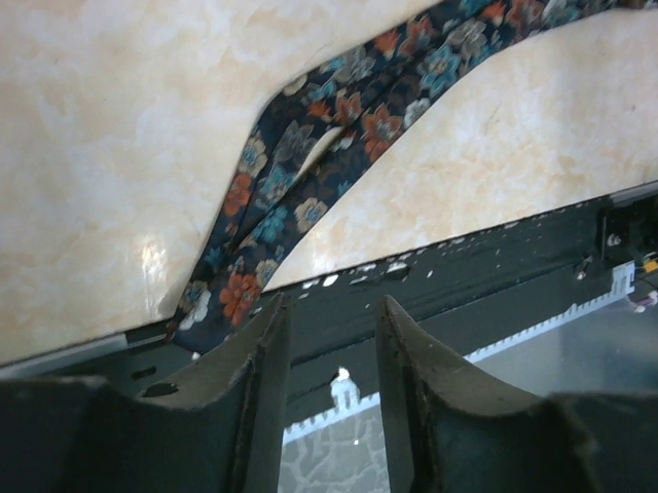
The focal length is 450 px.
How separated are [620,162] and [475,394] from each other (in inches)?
19.45

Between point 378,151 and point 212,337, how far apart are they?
173 mm

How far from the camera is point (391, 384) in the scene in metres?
0.097

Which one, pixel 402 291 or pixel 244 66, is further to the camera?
pixel 402 291

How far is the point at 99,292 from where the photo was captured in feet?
0.890

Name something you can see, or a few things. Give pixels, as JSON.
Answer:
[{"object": "tie", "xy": [342, 113]}]

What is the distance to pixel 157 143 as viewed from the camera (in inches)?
10.47

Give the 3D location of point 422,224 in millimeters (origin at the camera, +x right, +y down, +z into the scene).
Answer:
(77, -18, 367)

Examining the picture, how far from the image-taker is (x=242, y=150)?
289 mm

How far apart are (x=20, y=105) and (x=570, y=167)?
0.445m

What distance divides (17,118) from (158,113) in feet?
0.233

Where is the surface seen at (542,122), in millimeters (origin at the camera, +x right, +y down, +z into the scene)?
(194, -112, 399)

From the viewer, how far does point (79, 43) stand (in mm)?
238

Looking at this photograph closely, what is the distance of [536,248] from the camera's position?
431mm

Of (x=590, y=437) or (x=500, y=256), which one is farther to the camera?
(x=500, y=256)

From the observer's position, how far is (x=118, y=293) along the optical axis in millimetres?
277

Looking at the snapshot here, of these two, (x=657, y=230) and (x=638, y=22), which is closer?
(x=638, y=22)

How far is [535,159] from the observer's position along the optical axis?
0.406 metres
